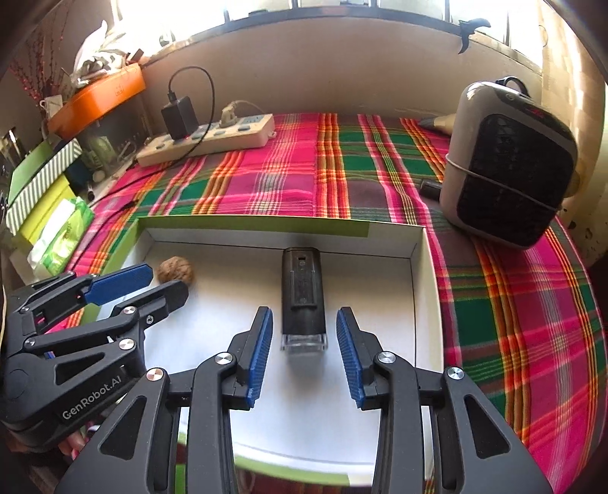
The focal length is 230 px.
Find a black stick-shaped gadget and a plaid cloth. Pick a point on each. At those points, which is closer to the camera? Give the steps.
Black stick-shaped gadget: at (301, 292), depth ≈ 13.1 cm
Plaid cloth: at (265, 182), depth ≈ 23.6 cm
Comparison: 13.1 < 23.6
Closer to the camera: black stick-shaped gadget
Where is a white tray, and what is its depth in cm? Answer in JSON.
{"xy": [418, 288], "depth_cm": 13.6}
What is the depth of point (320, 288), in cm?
13.5
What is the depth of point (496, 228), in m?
0.14
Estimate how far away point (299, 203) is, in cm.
21.2
